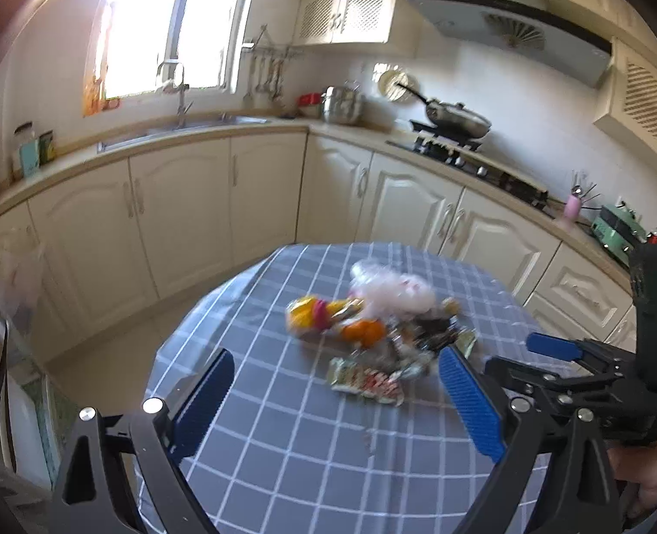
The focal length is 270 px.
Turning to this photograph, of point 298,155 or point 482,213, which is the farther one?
point 298,155

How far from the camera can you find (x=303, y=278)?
1.177ft

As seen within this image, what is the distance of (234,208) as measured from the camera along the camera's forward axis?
1154 mm

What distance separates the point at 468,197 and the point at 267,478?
96.8cm

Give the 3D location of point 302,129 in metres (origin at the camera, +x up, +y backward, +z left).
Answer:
(0.683, -1.190, 0.131)

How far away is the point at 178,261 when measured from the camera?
1050 mm

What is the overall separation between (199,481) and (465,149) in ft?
3.862

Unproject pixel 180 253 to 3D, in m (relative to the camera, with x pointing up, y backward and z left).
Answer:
(0.065, -1.042, 0.651)

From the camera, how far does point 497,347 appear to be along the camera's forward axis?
0.293 m

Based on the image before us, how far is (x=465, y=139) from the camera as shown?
3.075ft

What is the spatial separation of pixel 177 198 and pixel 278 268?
0.806 meters

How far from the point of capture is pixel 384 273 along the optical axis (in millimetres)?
312

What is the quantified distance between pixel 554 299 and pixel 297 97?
6.387 ft

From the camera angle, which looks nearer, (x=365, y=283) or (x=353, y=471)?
(x=353, y=471)

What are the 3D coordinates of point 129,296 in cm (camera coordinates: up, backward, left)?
(-11.9, -91.3, 86.7)

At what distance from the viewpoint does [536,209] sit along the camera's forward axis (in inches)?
27.64

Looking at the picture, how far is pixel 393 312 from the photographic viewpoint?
0.965ft

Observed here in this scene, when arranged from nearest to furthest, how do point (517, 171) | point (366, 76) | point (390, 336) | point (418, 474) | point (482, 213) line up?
point (418, 474) → point (390, 336) → point (482, 213) → point (517, 171) → point (366, 76)

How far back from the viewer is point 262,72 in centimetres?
135.3

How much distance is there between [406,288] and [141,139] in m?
1.020

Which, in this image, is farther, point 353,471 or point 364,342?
point 364,342

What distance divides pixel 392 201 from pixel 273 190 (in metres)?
0.590

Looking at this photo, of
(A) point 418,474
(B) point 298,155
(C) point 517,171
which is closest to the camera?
(A) point 418,474
